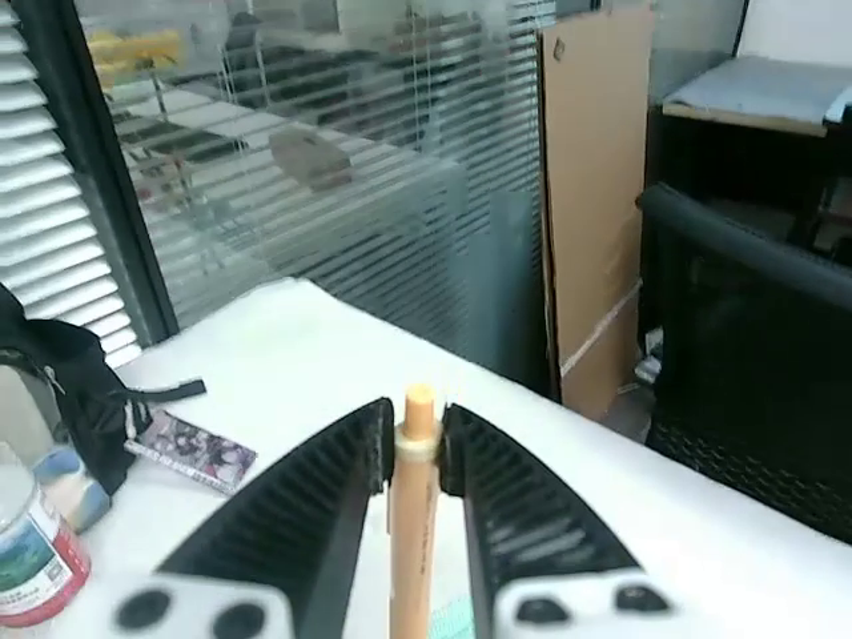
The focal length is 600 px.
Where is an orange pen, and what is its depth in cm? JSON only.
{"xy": [414, 534], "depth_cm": 15.0}
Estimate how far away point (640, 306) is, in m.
1.687
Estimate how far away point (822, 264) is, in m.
0.457
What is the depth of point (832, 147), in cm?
113.4
